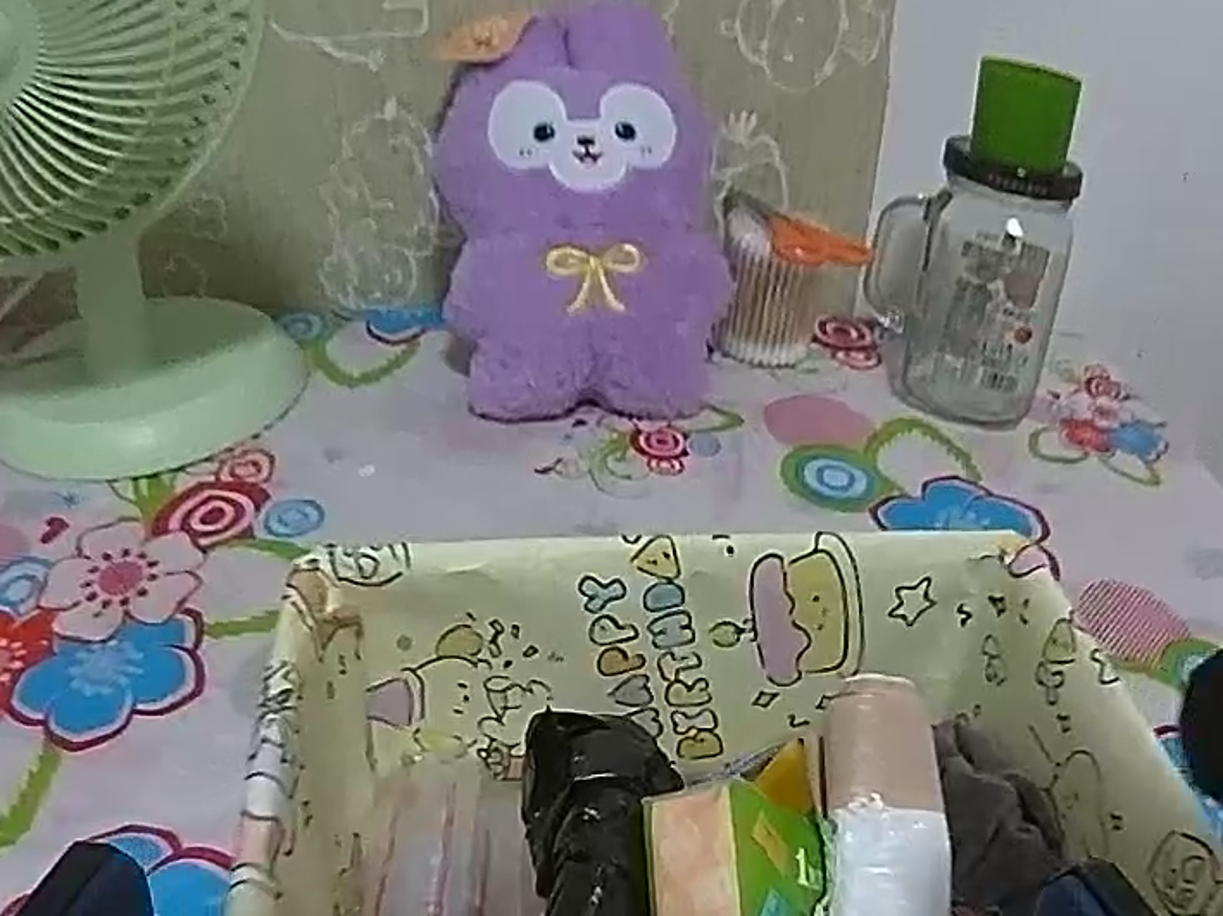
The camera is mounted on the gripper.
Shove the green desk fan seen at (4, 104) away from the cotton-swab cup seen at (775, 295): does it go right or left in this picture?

left

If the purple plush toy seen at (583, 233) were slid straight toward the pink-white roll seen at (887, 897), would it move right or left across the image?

right

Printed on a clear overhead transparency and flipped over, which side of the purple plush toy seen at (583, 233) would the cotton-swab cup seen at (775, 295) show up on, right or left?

left

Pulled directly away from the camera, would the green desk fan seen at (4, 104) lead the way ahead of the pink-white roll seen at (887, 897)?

yes

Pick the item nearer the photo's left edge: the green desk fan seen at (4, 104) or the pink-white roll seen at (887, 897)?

the green desk fan

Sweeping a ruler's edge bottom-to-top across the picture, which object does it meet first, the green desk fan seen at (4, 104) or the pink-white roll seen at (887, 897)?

the pink-white roll

